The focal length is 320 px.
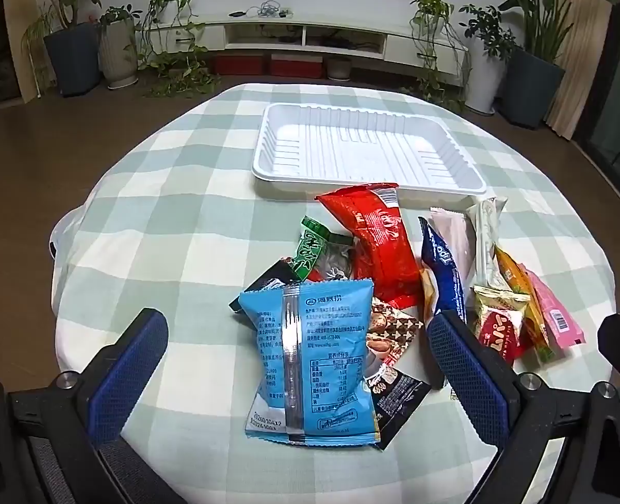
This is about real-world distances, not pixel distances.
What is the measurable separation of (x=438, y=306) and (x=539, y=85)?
220.8 cm

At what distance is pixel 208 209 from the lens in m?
0.303

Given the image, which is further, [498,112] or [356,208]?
[498,112]

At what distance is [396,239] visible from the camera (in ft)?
0.792

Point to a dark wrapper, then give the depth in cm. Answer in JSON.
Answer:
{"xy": [397, 399], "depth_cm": 18.3}

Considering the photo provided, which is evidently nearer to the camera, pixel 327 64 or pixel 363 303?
pixel 363 303

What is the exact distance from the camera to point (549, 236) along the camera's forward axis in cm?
32.3

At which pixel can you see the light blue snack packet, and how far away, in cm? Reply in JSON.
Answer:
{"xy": [310, 363], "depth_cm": 16.5}

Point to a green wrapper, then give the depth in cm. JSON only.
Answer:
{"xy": [313, 246], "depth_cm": 26.9}

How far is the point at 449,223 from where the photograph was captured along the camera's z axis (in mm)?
294

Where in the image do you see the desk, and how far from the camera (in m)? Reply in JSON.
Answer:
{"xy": [153, 211], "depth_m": 0.296}

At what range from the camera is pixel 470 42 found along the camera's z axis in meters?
1.523

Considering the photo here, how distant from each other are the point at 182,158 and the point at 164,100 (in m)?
1.567

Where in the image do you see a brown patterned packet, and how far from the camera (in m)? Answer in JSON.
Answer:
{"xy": [393, 330], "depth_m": 0.221}

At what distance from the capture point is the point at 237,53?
1711 millimetres

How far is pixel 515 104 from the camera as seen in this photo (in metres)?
1.670

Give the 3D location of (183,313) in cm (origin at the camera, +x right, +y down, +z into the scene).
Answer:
(-9.7, 4.9, 22.9)

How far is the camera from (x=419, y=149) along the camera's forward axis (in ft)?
1.414

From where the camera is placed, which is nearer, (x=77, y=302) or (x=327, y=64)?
(x=77, y=302)

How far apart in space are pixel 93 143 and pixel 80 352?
151.9cm

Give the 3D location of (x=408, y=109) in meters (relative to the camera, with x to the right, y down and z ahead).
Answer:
(0.188, -0.264, 0.533)

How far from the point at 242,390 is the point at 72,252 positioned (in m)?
0.207
